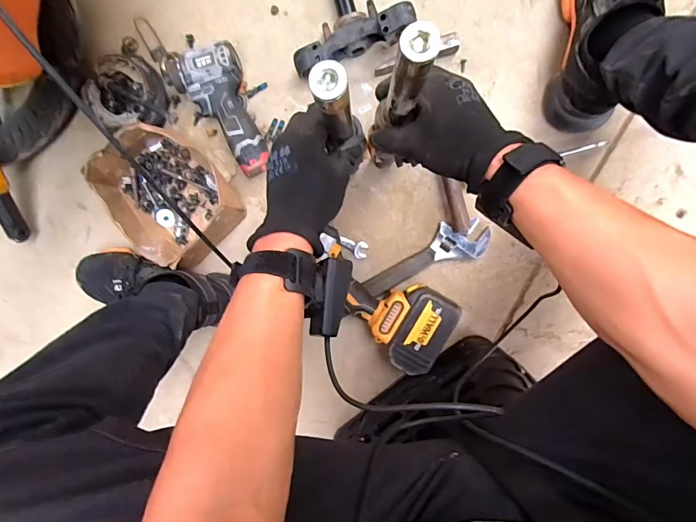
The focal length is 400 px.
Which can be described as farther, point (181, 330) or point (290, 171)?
point (181, 330)

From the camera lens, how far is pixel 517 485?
0.30 metres

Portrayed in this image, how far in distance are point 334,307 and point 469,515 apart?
0.594 feet

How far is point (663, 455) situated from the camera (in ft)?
0.98

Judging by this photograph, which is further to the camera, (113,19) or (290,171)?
(113,19)

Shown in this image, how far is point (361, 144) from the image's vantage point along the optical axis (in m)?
0.40

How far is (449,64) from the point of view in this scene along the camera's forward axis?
0.60 metres

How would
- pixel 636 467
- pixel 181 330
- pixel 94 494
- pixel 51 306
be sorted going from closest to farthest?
pixel 94 494 → pixel 636 467 → pixel 181 330 → pixel 51 306

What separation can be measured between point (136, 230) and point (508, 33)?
639mm

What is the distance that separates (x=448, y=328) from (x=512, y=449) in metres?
0.24

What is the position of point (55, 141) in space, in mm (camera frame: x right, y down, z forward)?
(-487, -198, 630)

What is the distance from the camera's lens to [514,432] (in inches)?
14.37

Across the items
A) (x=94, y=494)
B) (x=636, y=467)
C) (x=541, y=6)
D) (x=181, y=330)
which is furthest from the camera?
(x=541, y=6)

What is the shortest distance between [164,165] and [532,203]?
55.8 centimetres

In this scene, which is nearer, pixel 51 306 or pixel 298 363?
pixel 298 363

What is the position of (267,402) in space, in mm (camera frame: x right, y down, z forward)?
(-52, 90, 252)

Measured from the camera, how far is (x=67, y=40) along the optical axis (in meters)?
0.59

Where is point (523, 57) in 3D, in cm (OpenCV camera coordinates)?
(25.2, -29.4, 59.9)

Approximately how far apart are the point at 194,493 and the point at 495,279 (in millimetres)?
537

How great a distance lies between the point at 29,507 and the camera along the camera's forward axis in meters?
0.20

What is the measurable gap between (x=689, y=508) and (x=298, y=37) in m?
0.69

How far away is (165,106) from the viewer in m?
0.61

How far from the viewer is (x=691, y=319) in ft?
0.76
